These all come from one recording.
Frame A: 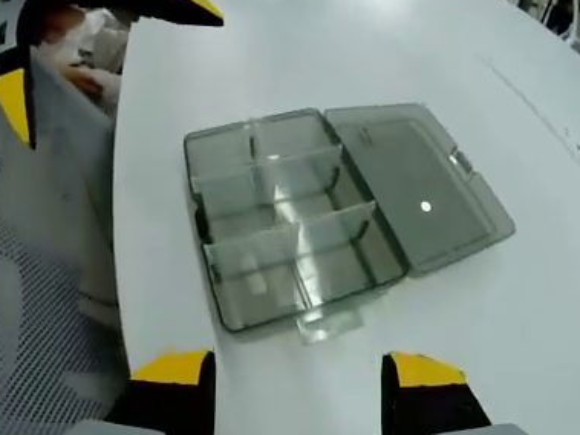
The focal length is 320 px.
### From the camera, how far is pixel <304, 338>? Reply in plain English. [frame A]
6.7 inches from the camera.

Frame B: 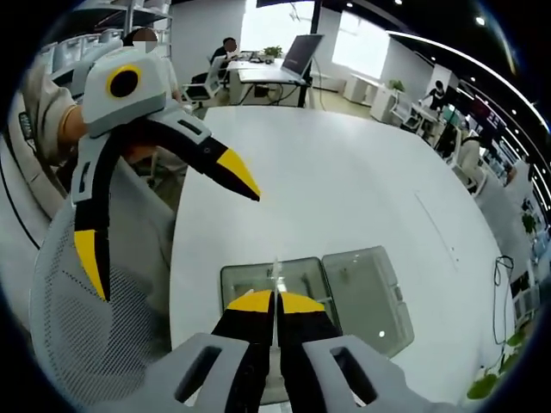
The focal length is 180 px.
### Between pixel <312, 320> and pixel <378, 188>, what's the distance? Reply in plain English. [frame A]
Roughly 4.8 inches.

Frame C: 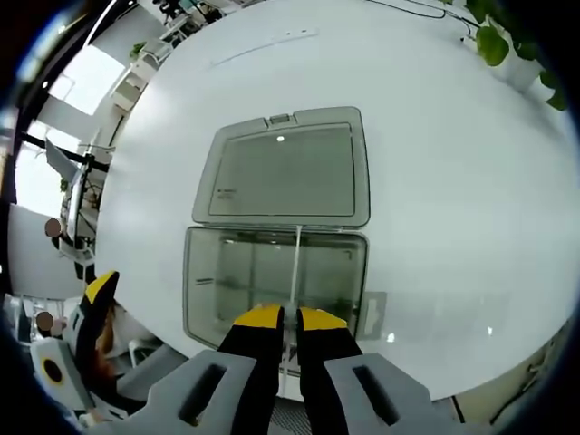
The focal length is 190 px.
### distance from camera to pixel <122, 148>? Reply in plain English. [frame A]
12.0 inches, roughly.

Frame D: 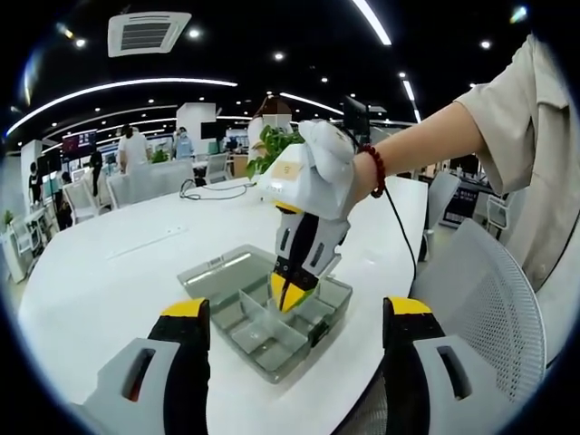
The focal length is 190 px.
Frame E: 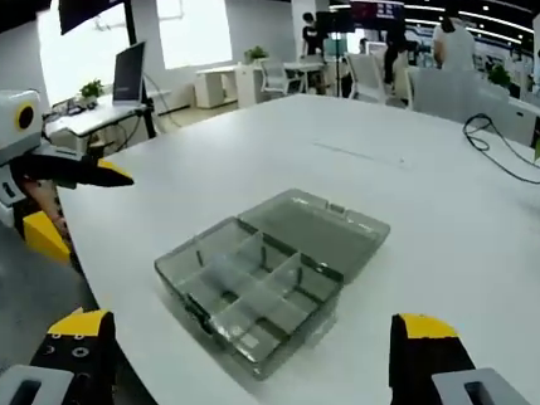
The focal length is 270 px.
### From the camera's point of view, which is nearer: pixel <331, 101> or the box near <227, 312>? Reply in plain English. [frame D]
The box near <227, 312> is the nearer one.

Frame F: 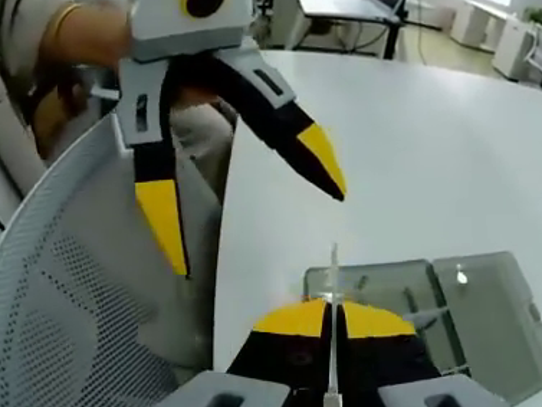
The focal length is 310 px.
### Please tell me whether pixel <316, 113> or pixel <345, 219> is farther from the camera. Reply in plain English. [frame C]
Pixel <316, 113> is further away.

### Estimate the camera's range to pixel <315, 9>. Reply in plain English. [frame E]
I'd say 181.2 inches.

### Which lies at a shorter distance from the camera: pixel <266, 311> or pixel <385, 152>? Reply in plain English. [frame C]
Pixel <266, 311>, I think.

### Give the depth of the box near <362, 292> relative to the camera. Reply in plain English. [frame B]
Close to 8.1 inches.

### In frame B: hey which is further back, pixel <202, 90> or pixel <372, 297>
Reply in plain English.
Pixel <202, 90> is farther.

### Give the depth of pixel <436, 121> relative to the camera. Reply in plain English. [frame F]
19.9 inches from the camera.

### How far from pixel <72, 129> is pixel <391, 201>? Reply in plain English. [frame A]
~12.3 inches

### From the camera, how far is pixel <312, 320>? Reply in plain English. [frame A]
Maybe 6.8 inches.

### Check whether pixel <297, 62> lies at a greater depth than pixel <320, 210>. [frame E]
yes

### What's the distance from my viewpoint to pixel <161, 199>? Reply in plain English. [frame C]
Maybe 10.6 inches.

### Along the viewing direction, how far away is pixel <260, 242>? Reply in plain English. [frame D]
The camera is 18.1 inches from pixel <260, 242>.

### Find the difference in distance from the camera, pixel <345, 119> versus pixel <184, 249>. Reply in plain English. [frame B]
My estimate is 16.7 inches.

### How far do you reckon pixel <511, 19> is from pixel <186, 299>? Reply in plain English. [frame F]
Roughly 171.1 inches.

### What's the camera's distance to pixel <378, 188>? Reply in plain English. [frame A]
Maybe 9.7 inches.

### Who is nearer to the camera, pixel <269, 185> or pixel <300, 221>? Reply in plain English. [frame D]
The nearer one is pixel <269, 185>.

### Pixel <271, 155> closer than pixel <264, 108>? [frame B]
yes

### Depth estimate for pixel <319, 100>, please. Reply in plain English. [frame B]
Close to 126.2 inches.

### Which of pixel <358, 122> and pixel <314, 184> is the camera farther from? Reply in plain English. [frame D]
I think pixel <358, 122>.

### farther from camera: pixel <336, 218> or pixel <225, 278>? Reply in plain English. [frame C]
The more distant is pixel <225, 278>.

